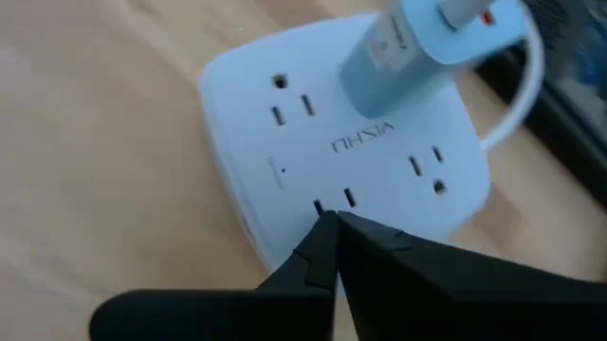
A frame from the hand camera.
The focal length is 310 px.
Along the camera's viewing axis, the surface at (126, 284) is 10.9 cm out.
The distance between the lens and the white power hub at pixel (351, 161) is 11.6 cm.
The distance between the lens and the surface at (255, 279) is 12.2 cm.
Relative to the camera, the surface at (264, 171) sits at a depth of 10.9 cm.
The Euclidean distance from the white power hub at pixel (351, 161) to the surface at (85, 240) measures 10.0 cm.
